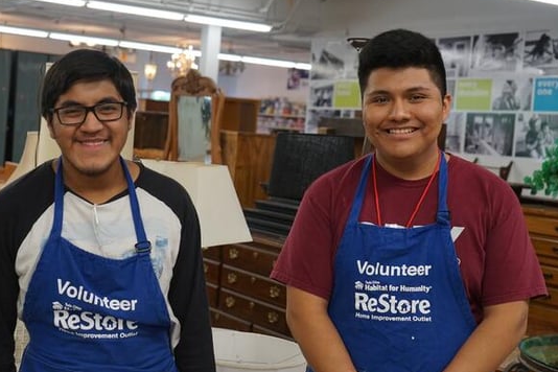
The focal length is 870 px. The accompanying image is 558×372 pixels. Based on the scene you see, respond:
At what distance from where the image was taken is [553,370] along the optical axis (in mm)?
3361

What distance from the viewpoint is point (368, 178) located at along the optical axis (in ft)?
6.23

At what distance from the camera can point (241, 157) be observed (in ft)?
24.7

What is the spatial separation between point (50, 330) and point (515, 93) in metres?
11.0

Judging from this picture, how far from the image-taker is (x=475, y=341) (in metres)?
1.78

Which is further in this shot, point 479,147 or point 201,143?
point 479,147

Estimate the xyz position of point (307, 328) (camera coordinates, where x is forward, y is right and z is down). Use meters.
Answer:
(1.84, 0.06, 0.30)

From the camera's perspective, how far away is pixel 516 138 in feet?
39.3

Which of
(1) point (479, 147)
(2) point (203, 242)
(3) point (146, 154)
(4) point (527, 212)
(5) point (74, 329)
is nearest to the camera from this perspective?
(5) point (74, 329)

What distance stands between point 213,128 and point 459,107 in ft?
22.6

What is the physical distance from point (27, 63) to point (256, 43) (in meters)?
6.51

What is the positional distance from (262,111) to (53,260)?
22.1 metres

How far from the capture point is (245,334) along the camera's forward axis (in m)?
3.01

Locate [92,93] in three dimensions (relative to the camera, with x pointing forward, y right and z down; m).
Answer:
(1.73, -0.37, -0.19)

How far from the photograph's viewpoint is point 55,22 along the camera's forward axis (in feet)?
65.4

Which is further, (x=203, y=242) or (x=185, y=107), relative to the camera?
(x=185, y=107)

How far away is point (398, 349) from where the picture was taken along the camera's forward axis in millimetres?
1789

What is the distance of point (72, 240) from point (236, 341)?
138 centimetres

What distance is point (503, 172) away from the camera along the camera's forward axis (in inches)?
456

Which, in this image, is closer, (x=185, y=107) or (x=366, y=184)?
(x=366, y=184)

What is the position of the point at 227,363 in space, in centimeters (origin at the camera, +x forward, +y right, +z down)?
(257, -15, 52)

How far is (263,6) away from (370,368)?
1350 centimetres

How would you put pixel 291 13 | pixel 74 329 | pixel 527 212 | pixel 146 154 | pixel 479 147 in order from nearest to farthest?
pixel 74 329 → pixel 527 212 → pixel 146 154 → pixel 479 147 → pixel 291 13
